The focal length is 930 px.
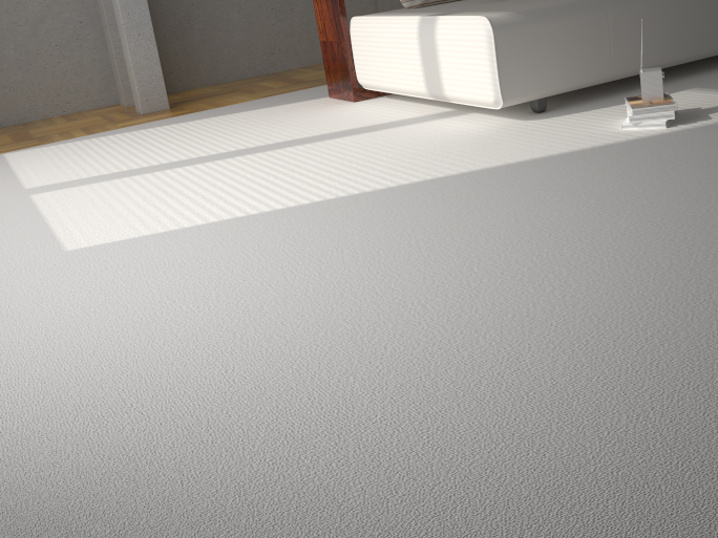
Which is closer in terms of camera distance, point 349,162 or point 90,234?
point 90,234

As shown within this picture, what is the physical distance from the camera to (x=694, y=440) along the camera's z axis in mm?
1588

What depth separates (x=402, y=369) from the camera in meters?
2.04

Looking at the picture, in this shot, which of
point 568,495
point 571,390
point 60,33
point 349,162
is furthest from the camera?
point 60,33

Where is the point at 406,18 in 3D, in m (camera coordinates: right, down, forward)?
(0.25, -1.34, 4.86)

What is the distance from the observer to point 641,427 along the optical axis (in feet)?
5.43

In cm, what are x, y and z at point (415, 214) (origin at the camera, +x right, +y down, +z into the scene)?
(19, -19, 315)

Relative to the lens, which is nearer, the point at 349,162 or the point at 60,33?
the point at 349,162

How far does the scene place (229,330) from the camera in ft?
7.96

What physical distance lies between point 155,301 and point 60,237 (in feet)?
3.51

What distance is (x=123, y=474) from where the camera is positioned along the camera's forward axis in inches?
71.8

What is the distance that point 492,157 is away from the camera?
374cm

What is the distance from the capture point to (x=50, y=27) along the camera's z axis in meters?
7.09

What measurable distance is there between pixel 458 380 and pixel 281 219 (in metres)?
1.54

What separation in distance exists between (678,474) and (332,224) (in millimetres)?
1853

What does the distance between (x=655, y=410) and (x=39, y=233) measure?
2750mm

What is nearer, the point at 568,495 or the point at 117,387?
the point at 568,495

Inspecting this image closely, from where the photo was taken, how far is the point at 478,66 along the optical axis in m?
4.30

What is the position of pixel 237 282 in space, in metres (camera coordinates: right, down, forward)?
(-0.36, 0.04, 2.78)

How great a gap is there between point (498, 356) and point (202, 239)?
1.54 m

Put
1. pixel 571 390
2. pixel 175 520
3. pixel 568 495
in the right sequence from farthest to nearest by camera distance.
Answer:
pixel 571 390, pixel 175 520, pixel 568 495

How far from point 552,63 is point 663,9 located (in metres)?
0.73

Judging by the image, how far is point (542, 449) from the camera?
64.9 inches
